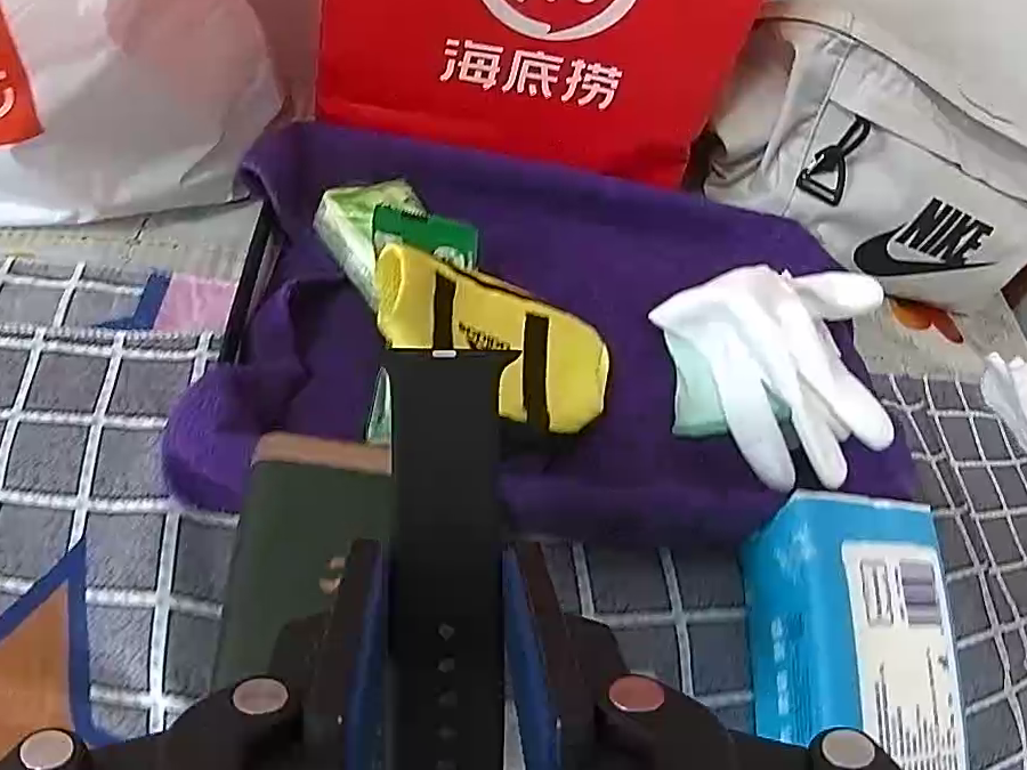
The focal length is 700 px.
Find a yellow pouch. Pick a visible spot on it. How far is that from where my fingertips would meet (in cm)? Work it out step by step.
Where the fingertips would meet: at (442, 568), depth ≈ 13.1 cm
Yellow pouch: at (431, 306), depth ≈ 28.5 cm
Ahead = object depth - fingertip depth = 28.5 - 13.1 = 15.4 cm
Right of the fingertips ≈ -0.4 cm
Down from the fingertips ≈ -6.7 cm
Straight-line distance = sqrt(ahead^2 + right^2 + down^2) = sqrt(15.4^2 + (-0.4)^2 + (-6.7)^2) = 16.8 cm
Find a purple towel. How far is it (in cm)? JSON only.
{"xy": [603, 249], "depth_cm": 40.0}
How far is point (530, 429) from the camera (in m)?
0.28
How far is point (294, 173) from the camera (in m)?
0.35
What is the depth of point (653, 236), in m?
0.41
